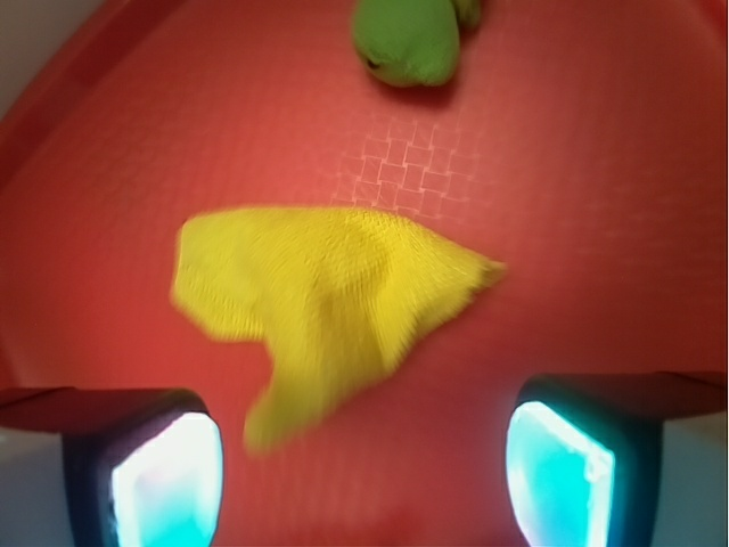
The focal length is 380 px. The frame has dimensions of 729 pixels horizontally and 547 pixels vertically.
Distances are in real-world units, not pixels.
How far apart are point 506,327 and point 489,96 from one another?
86mm

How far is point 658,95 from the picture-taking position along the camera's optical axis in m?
0.125

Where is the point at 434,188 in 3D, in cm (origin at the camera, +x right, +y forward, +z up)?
(3.4, 14.3, 3.4)

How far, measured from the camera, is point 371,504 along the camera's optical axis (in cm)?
14.8

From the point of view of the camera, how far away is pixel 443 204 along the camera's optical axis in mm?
142

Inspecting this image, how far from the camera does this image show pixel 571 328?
13.4 cm

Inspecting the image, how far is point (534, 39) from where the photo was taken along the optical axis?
0.434ft

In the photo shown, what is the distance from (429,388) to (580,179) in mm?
95

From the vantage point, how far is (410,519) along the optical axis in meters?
0.146

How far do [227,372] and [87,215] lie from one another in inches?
3.93

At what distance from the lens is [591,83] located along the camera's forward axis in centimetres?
13.0

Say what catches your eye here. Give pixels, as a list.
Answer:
- cloth (326, 302)

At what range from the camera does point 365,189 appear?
0.147 m

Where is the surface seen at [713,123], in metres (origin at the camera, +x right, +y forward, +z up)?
(0.135, 0.121, 0.057)

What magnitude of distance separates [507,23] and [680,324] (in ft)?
0.422
